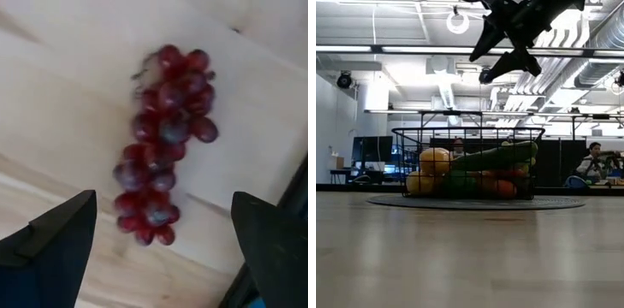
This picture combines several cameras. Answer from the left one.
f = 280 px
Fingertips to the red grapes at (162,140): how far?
7.2 cm in a straight line.

